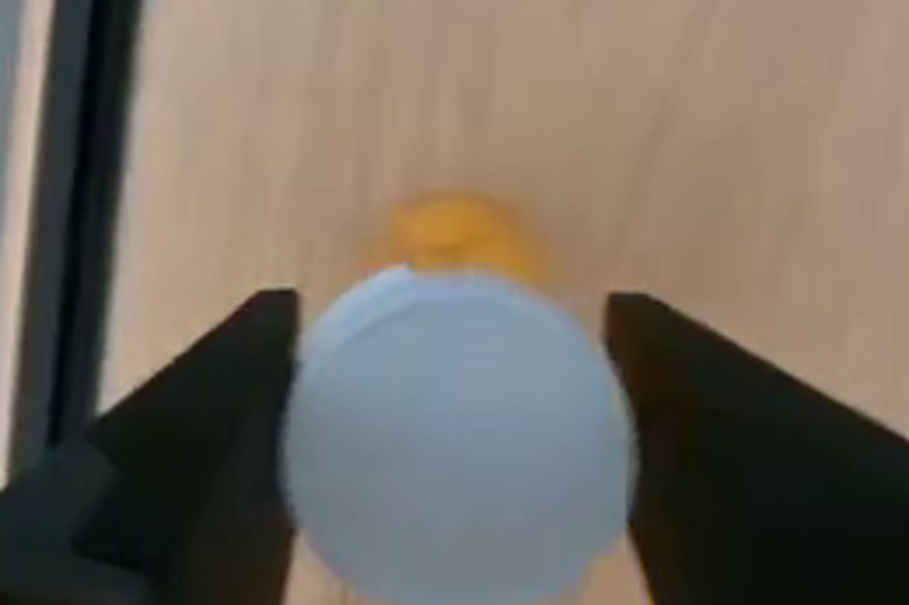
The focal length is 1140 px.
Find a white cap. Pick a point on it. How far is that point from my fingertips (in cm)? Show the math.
Where the fingertips would meet: pixel (461, 361), depth ≈ 11.0 cm
White cap: pixel (459, 424), depth ≈ 8.3 cm
Ahead = object depth - fingertip depth = 8.3 - 11.0 = -2.7 cm
Right of the fingertips ≈ -0.3 cm
Down from the fingertips ≈ 0.0 cm
Distance = sqrt(ahead^2 + right^2 + down^2) = sqrt((-2.7)^2 + (-0.3)^2 + 0.0^2) = 2.7 cm
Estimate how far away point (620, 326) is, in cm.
10.1
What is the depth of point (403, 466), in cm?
8.3
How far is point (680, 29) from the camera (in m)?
0.133
